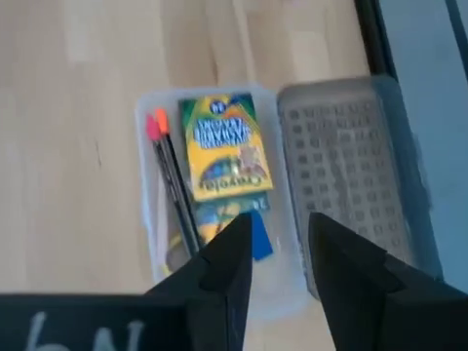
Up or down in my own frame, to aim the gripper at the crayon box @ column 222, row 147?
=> Down
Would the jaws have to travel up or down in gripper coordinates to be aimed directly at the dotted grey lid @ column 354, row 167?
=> Down
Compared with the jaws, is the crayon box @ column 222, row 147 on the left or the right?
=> Left
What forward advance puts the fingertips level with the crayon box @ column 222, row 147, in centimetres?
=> Approximately 18.2 cm
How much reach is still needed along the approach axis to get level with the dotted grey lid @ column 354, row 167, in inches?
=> Approximately 9.1 in
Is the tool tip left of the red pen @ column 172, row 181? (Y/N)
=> N
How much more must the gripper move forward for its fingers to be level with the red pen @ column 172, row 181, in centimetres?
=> Approximately 17.7 cm
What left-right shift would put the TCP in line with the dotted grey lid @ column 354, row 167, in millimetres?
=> Right 109 mm
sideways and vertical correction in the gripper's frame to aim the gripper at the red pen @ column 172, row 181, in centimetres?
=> Left 8.0 cm, then down 5.4 cm
